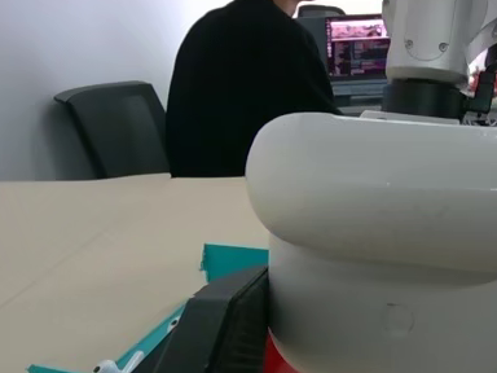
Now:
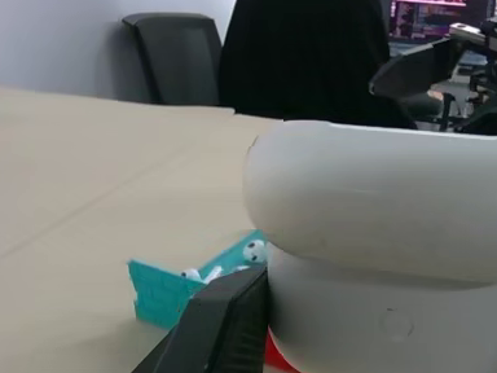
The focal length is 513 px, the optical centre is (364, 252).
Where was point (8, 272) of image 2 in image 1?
out of view
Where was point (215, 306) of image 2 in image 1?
on the gripper
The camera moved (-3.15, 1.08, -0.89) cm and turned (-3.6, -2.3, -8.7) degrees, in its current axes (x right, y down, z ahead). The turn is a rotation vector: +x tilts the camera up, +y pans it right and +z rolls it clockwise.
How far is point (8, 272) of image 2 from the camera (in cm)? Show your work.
Same point in image 1: out of view, so can't triangulate
Depth ≈ 33.7 cm
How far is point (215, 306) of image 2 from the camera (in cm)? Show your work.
Same point in image 1: it moves with the camera, so can't triangulate
Depth ≈ 7.8 cm
